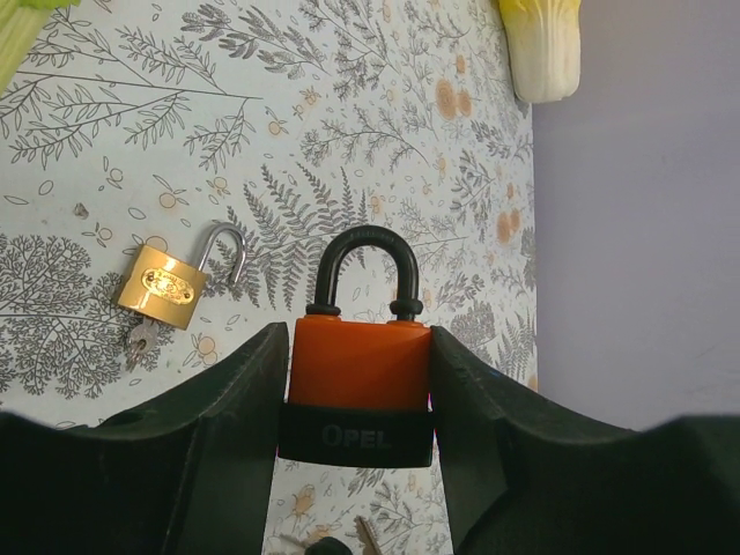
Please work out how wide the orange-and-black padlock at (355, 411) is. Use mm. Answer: 39
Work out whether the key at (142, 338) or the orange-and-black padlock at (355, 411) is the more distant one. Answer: key
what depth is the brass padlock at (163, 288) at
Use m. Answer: 0.217
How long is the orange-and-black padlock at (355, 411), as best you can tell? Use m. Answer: 0.071
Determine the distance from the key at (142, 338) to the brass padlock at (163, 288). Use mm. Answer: 27
